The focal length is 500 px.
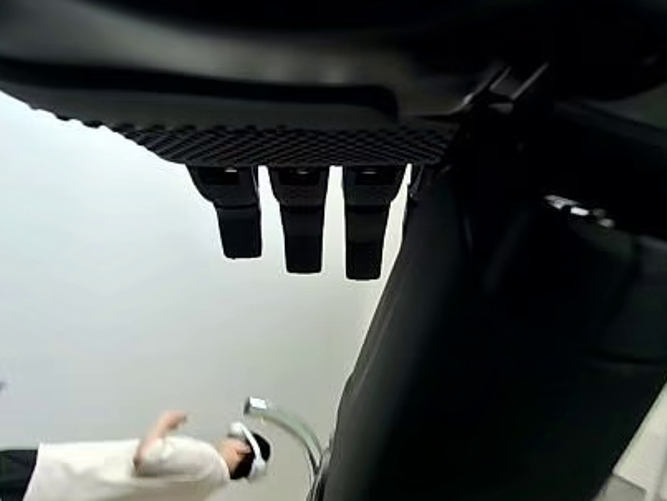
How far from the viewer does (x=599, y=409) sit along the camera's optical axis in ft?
0.227

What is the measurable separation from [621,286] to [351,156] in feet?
0.166

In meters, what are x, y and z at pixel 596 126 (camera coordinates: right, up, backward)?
(0.032, 0.015, -0.061)

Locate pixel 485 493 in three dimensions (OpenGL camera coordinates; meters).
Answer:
(0.023, -0.037, -0.078)

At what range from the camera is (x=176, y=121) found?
0.222ft

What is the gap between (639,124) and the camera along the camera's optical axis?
6.0 cm

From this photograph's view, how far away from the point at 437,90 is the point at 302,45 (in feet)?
0.056

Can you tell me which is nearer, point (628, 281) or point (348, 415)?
point (628, 281)

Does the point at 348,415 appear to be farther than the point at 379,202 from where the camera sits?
No

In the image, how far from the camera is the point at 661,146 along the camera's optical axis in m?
0.061

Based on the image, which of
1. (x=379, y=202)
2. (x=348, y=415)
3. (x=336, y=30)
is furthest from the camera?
(x=379, y=202)

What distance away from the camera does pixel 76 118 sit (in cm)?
6.9

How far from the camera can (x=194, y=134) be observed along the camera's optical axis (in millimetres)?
83

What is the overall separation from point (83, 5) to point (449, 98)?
0.137ft

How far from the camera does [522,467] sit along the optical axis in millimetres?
75

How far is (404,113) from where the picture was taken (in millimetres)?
65

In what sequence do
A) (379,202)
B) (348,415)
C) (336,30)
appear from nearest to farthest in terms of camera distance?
(336,30)
(348,415)
(379,202)

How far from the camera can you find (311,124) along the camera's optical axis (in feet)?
0.230

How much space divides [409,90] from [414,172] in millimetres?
47

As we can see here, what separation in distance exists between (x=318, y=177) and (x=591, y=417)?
3.40 inches

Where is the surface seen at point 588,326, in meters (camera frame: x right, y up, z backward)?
(0.032, -0.010, -0.064)

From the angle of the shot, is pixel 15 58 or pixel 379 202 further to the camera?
pixel 379 202
